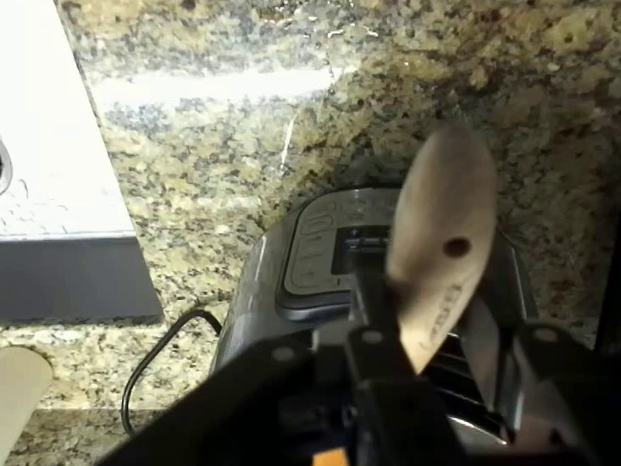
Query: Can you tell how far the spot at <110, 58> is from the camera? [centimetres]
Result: 44.9 cm.
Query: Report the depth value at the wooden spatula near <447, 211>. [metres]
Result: 0.142 m.
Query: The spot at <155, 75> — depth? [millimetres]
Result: 453 mm.
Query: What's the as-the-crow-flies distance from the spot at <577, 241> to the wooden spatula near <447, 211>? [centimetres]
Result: 39.7 cm.
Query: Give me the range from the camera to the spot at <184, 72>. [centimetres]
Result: 45.0 cm.
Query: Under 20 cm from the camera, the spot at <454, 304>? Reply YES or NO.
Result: YES.
